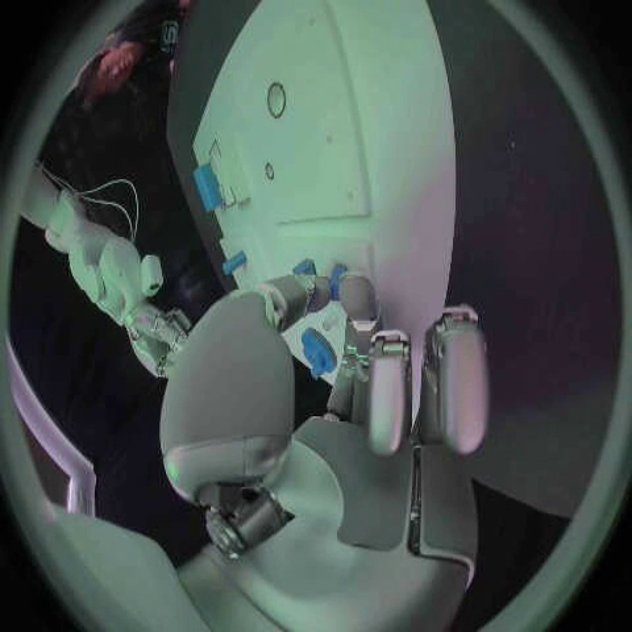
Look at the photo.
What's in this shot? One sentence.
A fisheye view of a robot hand in the foreground over a pale work surface with several small parts on it, with a robot arm off to the left.
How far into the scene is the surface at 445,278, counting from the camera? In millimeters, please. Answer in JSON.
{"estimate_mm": 96}
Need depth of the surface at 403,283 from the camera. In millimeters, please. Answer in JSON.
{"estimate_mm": 119}
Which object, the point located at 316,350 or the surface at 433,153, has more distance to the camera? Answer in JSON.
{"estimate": "point located at 316,350"}
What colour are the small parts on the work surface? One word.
Blue
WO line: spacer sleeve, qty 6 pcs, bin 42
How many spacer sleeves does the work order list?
The work order lists 6 pcs.
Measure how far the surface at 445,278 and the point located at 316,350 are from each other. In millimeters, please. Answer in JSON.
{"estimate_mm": 189}
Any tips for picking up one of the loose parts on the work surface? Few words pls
Grip gently, avoid nearby parts
